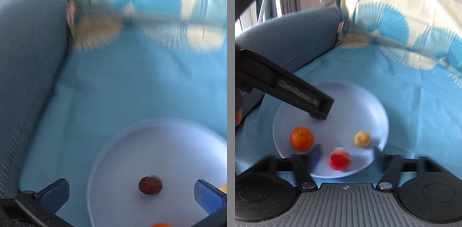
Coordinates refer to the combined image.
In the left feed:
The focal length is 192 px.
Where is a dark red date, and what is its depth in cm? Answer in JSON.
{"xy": [150, 185], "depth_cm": 20.9}
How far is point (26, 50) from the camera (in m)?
0.24
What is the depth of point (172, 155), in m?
0.24
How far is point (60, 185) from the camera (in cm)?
11.9
